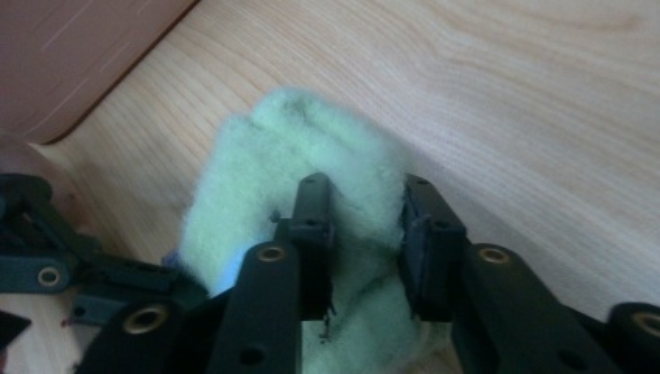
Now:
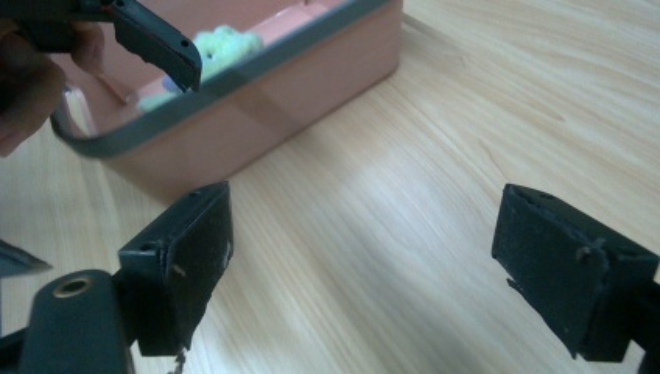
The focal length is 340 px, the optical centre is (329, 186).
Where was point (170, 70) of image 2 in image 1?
moved
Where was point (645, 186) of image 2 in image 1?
out of view
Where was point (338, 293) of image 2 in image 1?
hidden
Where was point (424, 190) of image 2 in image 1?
[350, 36]
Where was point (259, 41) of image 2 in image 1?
out of view
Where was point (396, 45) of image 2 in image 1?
out of view
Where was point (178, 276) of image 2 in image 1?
on the gripper
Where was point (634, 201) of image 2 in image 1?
out of view
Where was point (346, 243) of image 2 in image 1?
hidden
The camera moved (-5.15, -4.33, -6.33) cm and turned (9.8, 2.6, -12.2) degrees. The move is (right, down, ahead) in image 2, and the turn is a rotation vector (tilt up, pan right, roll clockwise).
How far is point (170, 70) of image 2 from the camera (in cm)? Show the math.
Match in image 1: it moved, so can't triangulate
Depth by eye: about 15.4 cm
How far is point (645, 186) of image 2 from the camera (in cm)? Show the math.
Match in image 1: out of view, so can't triangulate
Depth by eye: about 20.9 cm
